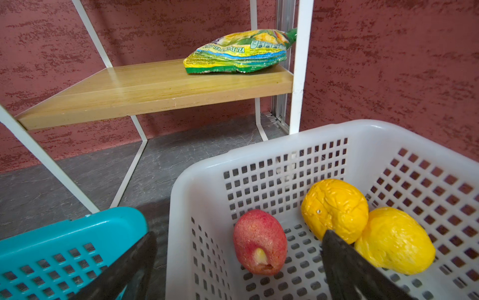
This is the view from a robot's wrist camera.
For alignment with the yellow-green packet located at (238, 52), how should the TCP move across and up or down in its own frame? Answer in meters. 0.005m to the right / 0.090m up
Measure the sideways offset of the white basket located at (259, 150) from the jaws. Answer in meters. 0.028m to the right
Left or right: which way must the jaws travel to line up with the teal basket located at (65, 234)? left
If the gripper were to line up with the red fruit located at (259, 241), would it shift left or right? right
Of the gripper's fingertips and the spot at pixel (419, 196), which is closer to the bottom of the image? the gripper's fingertips
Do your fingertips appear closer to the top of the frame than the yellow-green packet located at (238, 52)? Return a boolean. false
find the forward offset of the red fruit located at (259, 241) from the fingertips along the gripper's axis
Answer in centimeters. 4.3cm
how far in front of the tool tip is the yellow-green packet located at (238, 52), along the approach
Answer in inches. 6.4in
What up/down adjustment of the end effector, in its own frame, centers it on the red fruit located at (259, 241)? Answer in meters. 0.061m down
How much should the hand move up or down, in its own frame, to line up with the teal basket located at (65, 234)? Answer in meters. 0.027m down
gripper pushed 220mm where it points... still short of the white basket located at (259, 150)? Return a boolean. false
